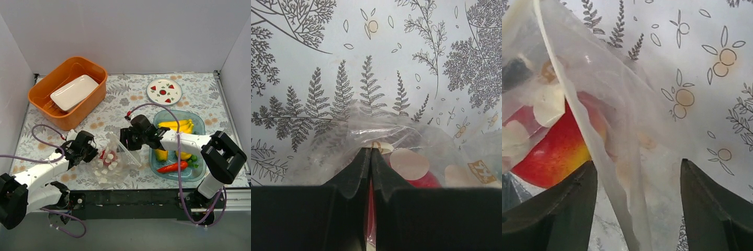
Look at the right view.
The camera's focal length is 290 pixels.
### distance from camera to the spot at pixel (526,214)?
8 cm

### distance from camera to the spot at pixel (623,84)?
21 cm

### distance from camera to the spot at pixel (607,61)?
21 cm

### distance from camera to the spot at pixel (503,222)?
7 cm

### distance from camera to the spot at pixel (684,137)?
19 cm

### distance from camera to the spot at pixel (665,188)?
21 cm

